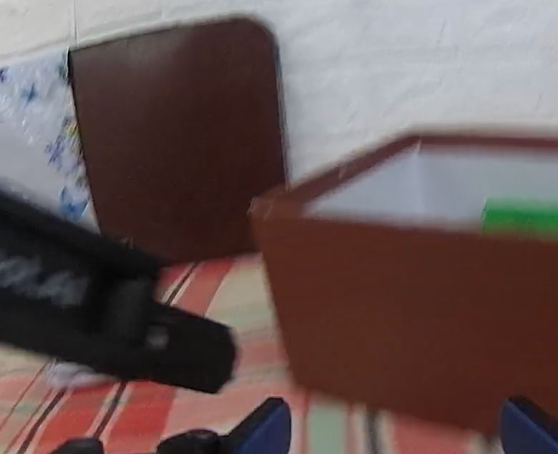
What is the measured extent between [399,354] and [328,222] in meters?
0.065

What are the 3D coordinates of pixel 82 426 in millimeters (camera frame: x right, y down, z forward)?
(-121, 111, 285)

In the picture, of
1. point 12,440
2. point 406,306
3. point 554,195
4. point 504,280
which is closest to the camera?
point 504,280

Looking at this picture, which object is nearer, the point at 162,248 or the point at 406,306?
the point at 406,306

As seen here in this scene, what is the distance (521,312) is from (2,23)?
581 mm

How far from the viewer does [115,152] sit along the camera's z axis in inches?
19.99

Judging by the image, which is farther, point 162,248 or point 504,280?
point 162,248

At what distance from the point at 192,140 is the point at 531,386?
39.2 cm

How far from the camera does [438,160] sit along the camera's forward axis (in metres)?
0.362

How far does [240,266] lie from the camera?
1.529 feet

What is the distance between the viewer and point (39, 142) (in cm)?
51.0

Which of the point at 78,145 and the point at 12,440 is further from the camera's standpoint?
the point at 78,145

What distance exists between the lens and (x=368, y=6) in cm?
48.0

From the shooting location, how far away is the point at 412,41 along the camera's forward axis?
485mm

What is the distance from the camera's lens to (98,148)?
1.666ft

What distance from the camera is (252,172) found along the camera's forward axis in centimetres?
50.2

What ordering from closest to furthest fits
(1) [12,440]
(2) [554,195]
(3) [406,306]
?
(3) [406,306], (1) [12,440], (2) [554,195]

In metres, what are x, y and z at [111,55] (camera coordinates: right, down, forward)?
(-0.169, -0.167, 0.488)

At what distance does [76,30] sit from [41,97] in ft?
0.248

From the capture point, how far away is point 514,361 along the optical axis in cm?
18.4

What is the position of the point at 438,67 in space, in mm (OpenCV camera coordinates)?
(148, -158, 489)

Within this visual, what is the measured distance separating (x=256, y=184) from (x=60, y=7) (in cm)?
29.0

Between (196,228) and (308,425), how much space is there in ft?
0.989
